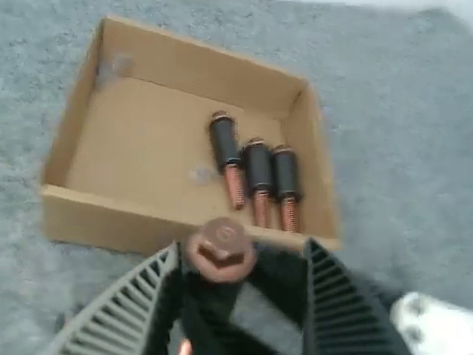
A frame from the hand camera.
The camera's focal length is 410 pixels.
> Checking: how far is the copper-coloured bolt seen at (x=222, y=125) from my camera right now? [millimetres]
The depth is 316 mm.
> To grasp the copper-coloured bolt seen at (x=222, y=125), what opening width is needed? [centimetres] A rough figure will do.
About 2 cm across.
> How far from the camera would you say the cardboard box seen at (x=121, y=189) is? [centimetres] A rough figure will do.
I'd say 27 cm.
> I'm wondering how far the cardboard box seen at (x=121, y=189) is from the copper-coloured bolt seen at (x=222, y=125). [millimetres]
Best guess: 95 mm.
